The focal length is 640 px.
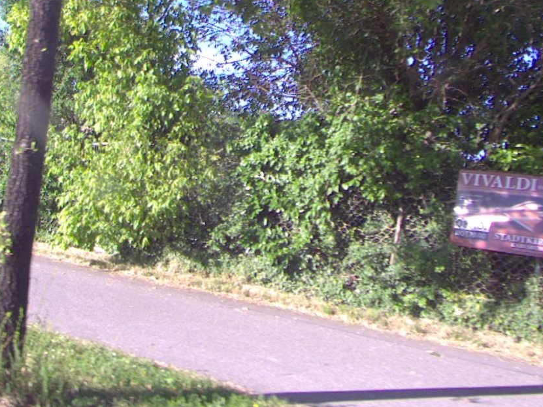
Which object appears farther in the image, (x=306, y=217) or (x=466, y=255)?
(x=306, y=217)

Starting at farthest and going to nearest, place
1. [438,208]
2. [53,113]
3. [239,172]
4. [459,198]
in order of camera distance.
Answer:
[239,172]
[459,198]
[438,208]
[53,113]

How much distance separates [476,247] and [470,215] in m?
0.37

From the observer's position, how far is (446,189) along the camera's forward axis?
26.5ft

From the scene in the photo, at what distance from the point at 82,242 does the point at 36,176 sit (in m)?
5.37

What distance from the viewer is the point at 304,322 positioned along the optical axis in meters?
7.16

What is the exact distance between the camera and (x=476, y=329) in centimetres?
744

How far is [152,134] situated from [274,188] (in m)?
2.02

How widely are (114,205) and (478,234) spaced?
176 inches

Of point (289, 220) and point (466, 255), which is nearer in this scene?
point (466, 255)

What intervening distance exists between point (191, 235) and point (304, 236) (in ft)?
5.46

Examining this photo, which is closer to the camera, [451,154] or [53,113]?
[53,113]

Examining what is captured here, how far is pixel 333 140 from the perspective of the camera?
26.9 ft

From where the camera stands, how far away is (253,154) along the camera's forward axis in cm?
859

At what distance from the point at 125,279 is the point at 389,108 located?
4.10 m

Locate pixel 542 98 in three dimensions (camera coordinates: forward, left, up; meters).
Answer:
(8.84, -3.42, 1.29)

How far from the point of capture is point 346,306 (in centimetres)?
796

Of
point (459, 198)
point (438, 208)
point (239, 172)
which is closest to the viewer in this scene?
point (438, 208)

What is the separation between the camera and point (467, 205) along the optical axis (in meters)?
7.69

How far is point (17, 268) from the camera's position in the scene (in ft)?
11.5

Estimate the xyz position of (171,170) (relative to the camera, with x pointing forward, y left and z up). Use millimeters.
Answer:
(8950, 1412, 451)

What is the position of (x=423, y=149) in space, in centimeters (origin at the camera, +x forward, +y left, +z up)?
(802, -178, 62)

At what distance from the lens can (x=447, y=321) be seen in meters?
7.58
